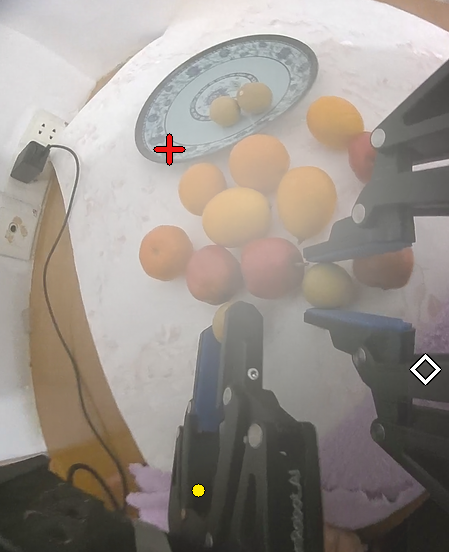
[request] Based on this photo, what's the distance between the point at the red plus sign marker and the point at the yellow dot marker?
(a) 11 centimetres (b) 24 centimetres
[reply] (b)
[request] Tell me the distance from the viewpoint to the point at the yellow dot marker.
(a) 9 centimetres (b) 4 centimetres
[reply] (a)
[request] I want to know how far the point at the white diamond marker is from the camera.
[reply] 4 centimetres
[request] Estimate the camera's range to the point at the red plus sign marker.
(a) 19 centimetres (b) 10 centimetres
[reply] (a)
